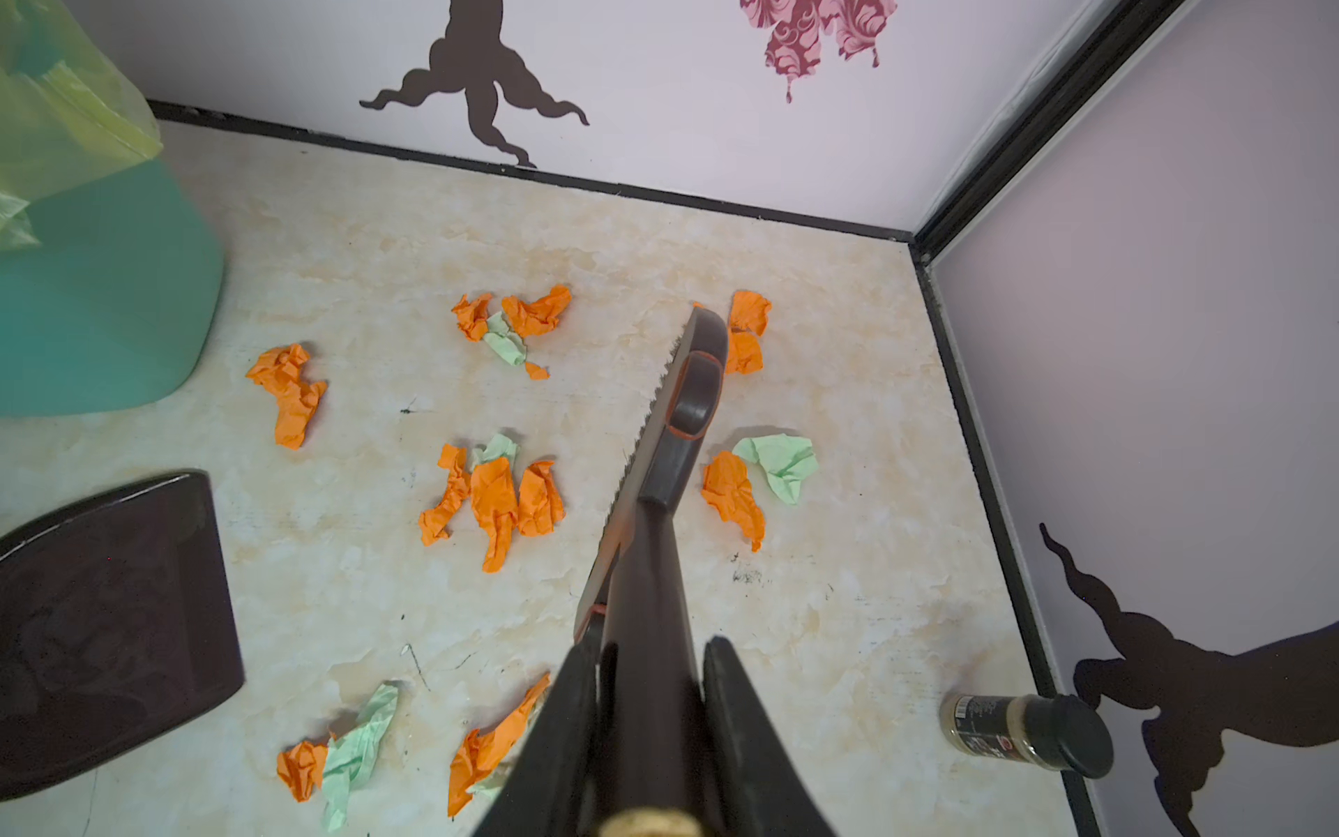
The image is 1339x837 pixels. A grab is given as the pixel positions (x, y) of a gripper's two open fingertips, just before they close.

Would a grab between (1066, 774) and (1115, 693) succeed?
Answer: No

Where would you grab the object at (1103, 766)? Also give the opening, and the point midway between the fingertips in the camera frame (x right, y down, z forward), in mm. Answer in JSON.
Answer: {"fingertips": [[1030, 674], [1054, 792]], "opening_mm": 63, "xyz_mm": [266, 211, 318]}

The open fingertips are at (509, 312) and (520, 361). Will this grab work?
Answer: No

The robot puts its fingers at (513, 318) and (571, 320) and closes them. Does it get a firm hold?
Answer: No

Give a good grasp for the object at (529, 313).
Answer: [[534, 296], [554, 342]]

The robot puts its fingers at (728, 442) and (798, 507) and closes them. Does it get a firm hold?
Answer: Yes

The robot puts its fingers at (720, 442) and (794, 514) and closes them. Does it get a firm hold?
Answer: Yes

